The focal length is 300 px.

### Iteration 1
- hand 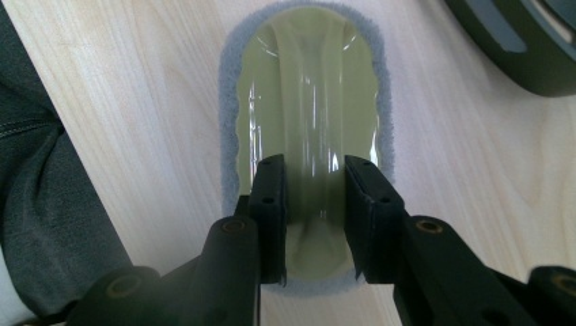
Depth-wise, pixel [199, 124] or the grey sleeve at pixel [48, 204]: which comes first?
pixel [199, 124]
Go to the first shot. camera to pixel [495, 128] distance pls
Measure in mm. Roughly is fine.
162

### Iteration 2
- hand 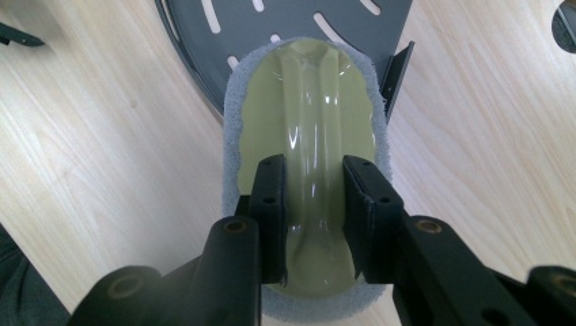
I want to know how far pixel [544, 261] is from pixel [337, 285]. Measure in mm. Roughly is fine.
299
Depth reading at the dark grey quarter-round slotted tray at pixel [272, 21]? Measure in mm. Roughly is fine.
245

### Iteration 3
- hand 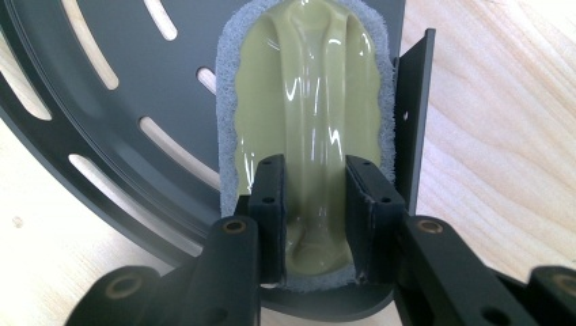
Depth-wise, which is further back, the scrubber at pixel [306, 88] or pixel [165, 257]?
pixel [165, 257]
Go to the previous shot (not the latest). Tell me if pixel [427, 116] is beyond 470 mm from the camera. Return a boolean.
false
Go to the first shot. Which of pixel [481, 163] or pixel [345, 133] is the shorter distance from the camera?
pixel [345, 133]
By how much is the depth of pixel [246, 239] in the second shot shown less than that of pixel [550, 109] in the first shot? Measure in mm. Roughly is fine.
93
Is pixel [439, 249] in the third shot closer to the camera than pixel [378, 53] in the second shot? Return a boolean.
true
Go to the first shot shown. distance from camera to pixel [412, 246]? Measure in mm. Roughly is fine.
66
